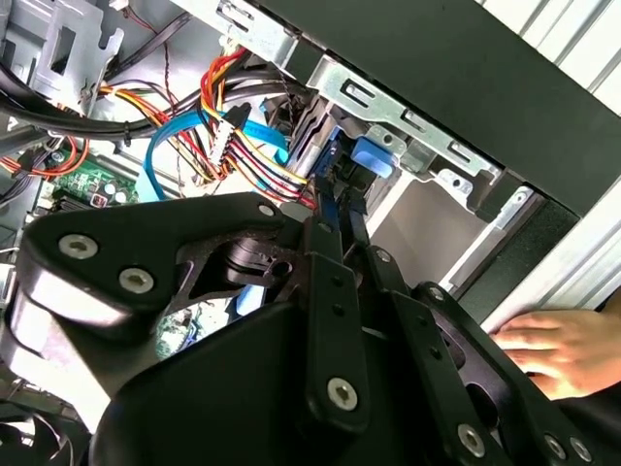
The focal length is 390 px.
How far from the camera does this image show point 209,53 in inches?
10.70

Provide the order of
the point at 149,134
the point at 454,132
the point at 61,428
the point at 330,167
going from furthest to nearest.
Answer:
1. the point at 61,428
2. the point at 149,134
3. the point at 330,167
4. the point at 454,132

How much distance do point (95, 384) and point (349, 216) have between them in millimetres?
101

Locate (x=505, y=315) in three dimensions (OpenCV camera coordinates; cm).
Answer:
(20.4, 8.8, 39.7)

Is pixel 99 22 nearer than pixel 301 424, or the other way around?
pixel 301 424

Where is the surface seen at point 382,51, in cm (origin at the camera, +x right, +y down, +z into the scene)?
(2.4, -5.9, 12.5)

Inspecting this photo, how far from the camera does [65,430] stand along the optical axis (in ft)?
1.11

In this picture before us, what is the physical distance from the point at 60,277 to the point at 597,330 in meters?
0.47

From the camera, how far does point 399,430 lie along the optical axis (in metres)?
0.07

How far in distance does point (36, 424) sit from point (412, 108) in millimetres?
399

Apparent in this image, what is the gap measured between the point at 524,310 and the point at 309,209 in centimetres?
35.7

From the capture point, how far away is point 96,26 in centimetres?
21.5

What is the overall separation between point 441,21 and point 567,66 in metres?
0.24

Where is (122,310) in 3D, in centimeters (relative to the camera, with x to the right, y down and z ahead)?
(-3.1, 1.3, 6.4)

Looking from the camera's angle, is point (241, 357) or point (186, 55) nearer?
point (241, 357)

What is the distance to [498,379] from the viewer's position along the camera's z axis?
0.09 meters

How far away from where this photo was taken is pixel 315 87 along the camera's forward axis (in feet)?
0.44

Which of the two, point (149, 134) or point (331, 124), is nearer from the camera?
point (331, 124)

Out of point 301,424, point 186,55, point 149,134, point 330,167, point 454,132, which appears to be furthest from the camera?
point 186,55

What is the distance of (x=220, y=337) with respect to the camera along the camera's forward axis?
7.3cm

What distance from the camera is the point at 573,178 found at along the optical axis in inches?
5.79

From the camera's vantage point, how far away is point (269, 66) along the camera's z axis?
22.1 cm

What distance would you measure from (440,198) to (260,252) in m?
0.17
